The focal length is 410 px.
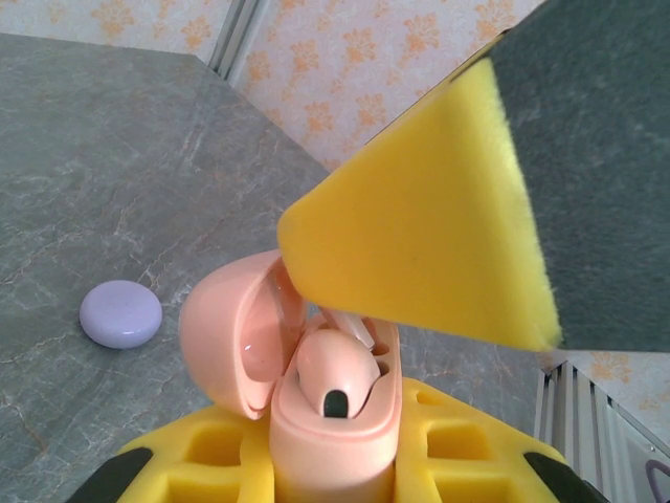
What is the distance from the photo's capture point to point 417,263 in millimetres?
53

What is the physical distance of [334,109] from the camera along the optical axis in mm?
655

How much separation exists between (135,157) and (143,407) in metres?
0.261

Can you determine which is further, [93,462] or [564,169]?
[93,462]

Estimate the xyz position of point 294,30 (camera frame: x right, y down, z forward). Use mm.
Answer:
(-56, -350, 648)

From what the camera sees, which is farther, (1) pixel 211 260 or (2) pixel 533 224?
(1) pixel 211 260

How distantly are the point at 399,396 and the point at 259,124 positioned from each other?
0.600m

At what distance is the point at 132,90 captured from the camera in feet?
1.621

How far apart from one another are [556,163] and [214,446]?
0.066 meters

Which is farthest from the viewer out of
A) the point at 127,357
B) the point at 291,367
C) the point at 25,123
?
the point at 25,123

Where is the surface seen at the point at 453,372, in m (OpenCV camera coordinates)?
(0.131, 0.127, 0.436)

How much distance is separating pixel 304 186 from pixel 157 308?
0.311 m

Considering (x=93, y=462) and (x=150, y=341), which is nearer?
(x=93, y=462)

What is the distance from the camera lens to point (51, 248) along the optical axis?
0.952 feet

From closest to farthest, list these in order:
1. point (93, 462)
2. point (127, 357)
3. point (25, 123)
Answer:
1. point (93, 462)
2. point (127, 357)
3. point (25, 123)

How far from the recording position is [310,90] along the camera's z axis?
0.666 meters

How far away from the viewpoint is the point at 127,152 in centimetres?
40.9

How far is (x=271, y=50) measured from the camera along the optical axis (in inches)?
26.68

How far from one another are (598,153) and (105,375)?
278 millimetres

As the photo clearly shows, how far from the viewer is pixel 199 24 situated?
25.13 inches

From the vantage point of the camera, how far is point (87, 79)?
462 mm

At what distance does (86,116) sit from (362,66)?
38.3cm

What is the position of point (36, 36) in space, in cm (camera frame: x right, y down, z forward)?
(-33.8, -24.9, 47.0)
